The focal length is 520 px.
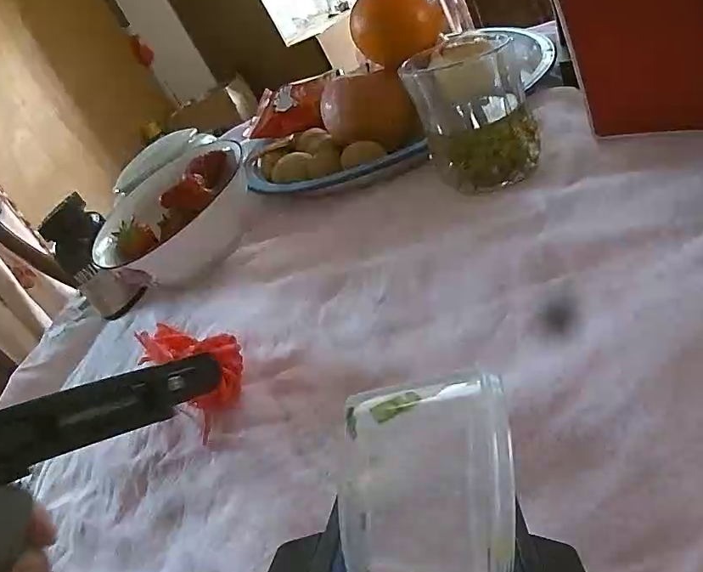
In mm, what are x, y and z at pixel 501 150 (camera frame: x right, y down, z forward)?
(85, -81, 292)

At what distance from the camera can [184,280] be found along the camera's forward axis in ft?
1.304

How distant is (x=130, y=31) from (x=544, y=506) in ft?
8.877

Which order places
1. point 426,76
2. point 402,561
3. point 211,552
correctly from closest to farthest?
1. point 402,561
2. point 211,552
3. point 426,76

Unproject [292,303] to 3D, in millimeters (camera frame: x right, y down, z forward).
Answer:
(-35, 10, 310)

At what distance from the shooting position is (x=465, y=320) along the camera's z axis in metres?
0.229

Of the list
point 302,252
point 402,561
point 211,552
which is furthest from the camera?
point 302,252

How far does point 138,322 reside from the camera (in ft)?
1.344

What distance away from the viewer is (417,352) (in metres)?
0.229

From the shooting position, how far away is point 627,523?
0.128 meters

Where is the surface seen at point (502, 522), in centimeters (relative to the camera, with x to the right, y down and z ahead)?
(2.6, 4.1, 8.2)

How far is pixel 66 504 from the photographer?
0.894 feet

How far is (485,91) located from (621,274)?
133mm

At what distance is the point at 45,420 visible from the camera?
0.143 m

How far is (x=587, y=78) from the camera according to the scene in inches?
11.03

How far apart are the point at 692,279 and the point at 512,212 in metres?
0.113

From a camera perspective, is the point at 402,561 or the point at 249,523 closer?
the point at 402,561

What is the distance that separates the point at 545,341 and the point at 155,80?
8.614 ft

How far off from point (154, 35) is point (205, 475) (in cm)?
252.5

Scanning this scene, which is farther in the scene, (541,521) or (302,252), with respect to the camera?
(302,252)

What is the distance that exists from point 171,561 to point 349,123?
12.78 inches

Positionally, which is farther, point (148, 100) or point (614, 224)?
point (148, 100)

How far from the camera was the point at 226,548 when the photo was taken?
7.67 inches
